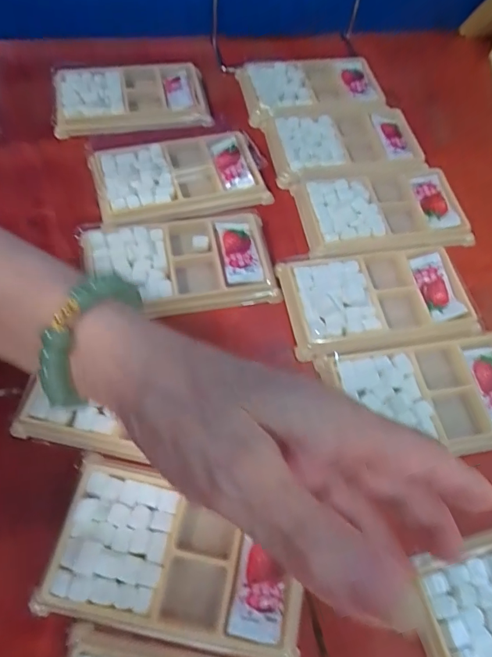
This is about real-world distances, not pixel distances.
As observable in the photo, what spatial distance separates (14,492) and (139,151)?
10.55 inches

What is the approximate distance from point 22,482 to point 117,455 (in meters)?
0.06

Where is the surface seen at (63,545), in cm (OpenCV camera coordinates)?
(-9.6, 11.5, 22.8)

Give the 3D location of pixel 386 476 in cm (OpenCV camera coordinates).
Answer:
(5.2, 5.5, 16.2)

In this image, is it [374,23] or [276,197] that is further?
[374,23]

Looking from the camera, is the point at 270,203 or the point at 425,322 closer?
the point at 425,322

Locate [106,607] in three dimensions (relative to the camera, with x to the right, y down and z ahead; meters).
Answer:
(-0.070, 0.140, 0.217)

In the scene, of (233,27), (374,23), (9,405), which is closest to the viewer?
(9,405)

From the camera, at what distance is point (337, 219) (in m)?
0.35

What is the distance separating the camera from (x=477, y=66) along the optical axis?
19.19 inches

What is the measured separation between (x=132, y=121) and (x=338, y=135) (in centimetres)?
18.4

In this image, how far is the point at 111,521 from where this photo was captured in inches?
9.25

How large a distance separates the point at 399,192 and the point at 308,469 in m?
0.30

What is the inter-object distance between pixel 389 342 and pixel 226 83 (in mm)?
311

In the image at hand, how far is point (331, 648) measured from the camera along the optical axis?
227 millimetres

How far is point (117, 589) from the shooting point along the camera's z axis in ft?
0.72

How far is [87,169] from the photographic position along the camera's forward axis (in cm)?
36.6

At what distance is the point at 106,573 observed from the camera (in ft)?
0.72

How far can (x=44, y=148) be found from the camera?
37.4cm

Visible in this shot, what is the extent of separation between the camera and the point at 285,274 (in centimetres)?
32.7

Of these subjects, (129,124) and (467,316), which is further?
(129,124)

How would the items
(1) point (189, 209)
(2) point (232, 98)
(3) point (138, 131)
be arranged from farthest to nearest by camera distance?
1. (2) point (232, 98)
2. (3) point (138, 131)
3. (1) point (189, 209)

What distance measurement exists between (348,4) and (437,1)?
14.2 cm
